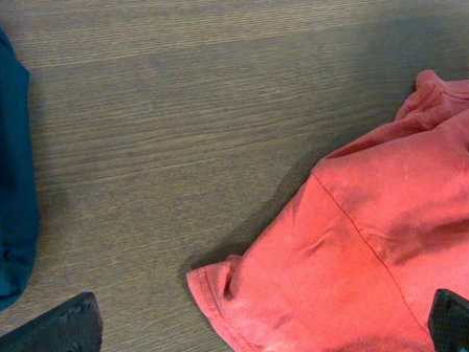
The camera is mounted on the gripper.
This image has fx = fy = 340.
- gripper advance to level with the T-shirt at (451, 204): 0.173 meters
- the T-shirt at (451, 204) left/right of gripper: Right
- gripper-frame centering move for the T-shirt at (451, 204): Right by 0.151 meters / down by 0.061 meters
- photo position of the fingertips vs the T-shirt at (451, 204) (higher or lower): Lower
